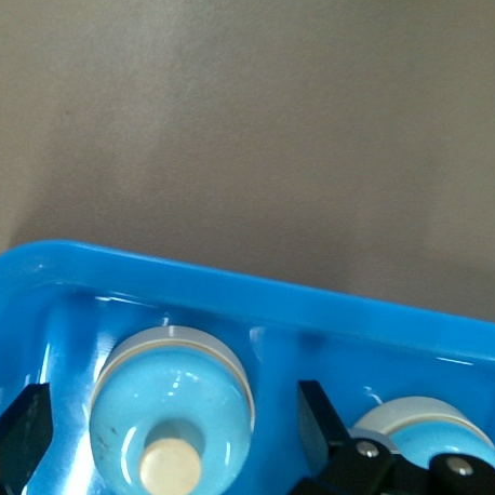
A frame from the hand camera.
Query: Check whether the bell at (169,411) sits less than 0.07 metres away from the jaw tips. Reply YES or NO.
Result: YES.
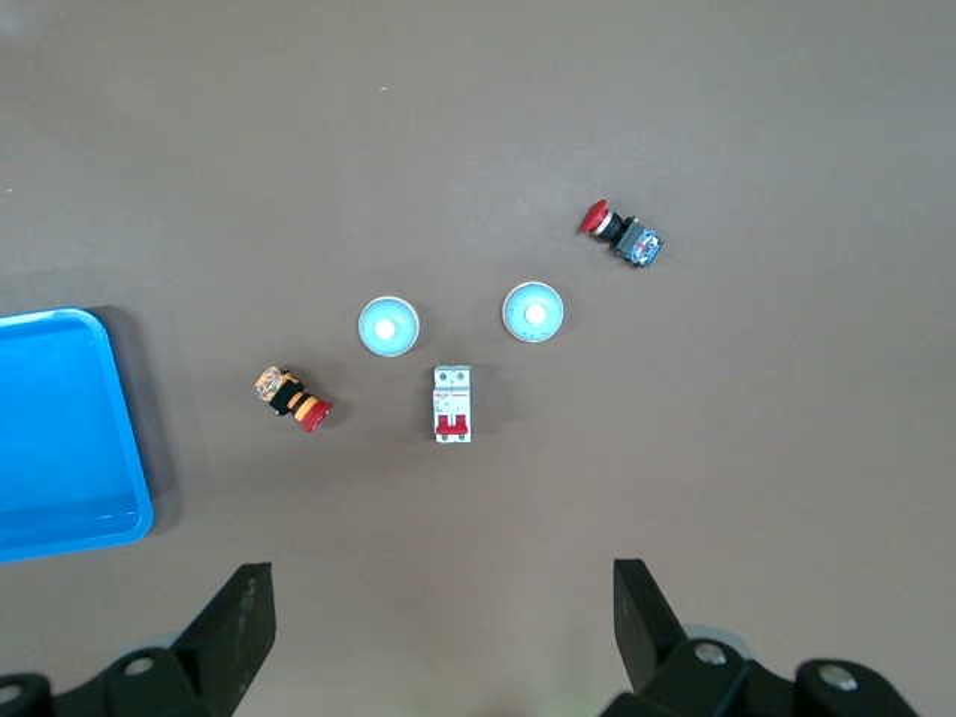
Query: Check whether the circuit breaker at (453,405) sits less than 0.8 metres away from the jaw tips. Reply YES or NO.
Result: YES.
